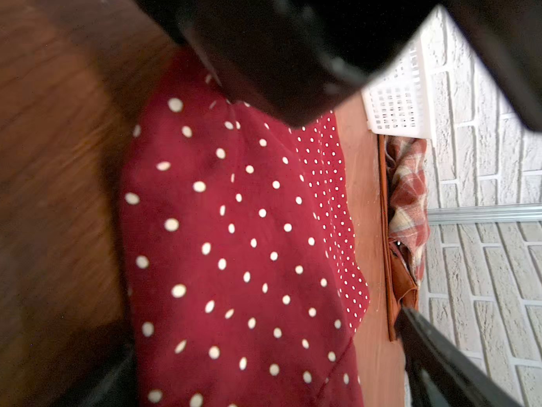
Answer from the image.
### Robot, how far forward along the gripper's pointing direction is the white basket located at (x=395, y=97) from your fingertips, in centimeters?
Something like 37.1 centimeters.

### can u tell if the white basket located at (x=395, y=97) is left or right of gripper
Right, I think.

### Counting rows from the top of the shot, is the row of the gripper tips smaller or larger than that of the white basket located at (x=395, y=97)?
The row number is larger for the gripper tips.

